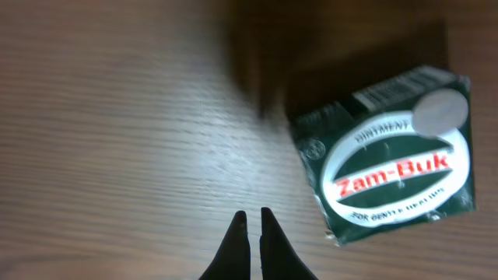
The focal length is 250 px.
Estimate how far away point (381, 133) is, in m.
0.09
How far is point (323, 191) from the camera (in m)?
0.10
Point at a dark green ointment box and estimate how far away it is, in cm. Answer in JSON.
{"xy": [384, 141], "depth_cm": 9.3}
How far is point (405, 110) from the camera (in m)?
0.09
